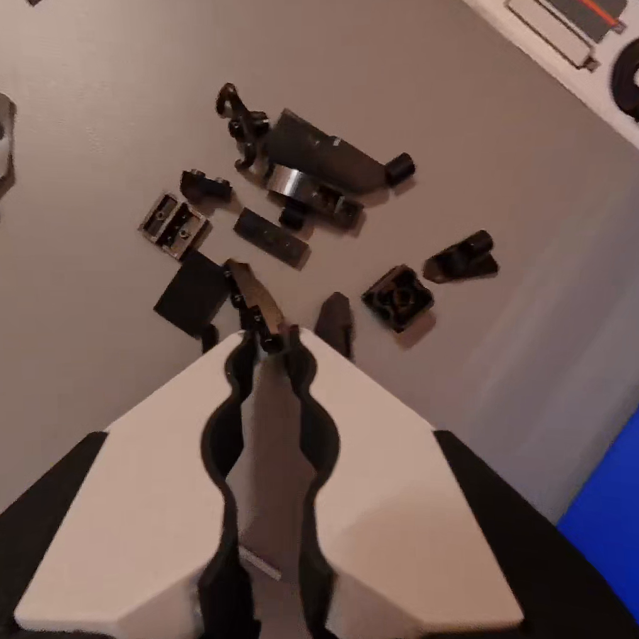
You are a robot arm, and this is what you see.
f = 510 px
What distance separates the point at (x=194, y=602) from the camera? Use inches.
2.5 inches

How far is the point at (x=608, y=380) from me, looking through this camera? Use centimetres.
18.5 centimetres

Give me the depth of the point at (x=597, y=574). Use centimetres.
6.9 centimetres

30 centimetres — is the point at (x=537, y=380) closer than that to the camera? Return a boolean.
true

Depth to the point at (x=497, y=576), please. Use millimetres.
68 millimetres

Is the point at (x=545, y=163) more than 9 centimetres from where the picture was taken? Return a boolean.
true

